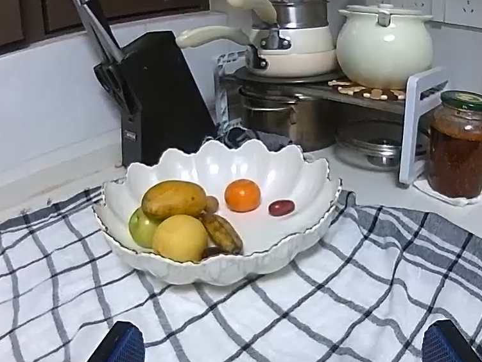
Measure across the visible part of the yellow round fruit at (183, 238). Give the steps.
Physical size ≈ 5.5 cm
Opposite edges: (155, 229), (207, 246)
Apparent size = √((207 - 155)² + (246 - 229)²) = 55 px
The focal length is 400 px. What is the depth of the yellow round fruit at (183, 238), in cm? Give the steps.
Distance = focal length × physical size / apparent size = 400 × 5.5 / 55 = 40.0 cm
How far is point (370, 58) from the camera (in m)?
0.556
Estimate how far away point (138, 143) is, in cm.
60.7
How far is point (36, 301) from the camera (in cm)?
37.2
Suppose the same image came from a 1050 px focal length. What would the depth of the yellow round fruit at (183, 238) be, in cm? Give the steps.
Distance = focal length × physical size / apparent size = 1050 × 5.5 / 55 = 105.0 cm
